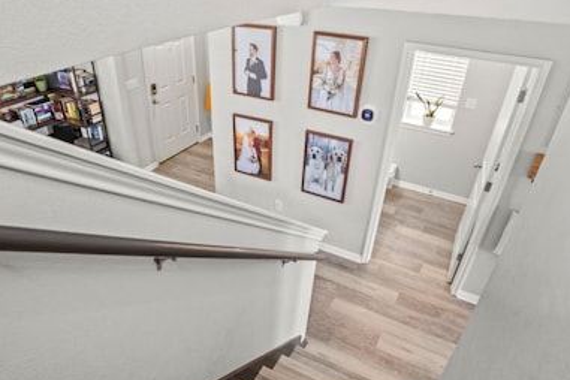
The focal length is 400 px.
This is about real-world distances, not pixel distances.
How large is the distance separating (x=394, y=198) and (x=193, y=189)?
197 inches

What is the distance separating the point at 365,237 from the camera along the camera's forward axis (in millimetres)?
4394

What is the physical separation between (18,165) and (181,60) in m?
6.06

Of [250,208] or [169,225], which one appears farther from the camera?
[250,208]

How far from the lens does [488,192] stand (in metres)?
3.75

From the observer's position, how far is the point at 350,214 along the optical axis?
14.3ft

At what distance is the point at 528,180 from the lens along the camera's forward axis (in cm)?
343

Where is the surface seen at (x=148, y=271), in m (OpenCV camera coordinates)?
(-0.48, 0.29, 1.34)

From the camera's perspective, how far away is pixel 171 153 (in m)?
6.62

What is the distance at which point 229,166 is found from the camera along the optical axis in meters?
4.80

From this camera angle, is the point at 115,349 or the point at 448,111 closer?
the point at 115,349

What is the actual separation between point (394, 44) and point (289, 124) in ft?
4.03

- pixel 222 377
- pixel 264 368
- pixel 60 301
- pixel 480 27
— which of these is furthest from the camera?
pixel 480 27

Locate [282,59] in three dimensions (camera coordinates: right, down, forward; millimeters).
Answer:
(-47, -1245, 3893)

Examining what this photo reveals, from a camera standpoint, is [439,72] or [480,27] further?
[439,72]

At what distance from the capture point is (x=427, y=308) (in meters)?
4.05

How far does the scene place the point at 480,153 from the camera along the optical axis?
557 centimetres

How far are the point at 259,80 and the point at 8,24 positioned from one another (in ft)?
11.1

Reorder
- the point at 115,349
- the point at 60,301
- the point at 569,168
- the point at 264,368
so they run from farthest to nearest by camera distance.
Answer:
the point at 264,368 > the point at 569,168 > the point at 115,349 > the point at 60,301

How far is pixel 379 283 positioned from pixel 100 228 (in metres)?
3.74

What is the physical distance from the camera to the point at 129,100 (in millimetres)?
5452

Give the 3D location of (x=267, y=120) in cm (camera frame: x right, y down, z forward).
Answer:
(-21, -72, 423)

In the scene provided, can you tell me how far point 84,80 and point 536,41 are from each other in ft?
16.4
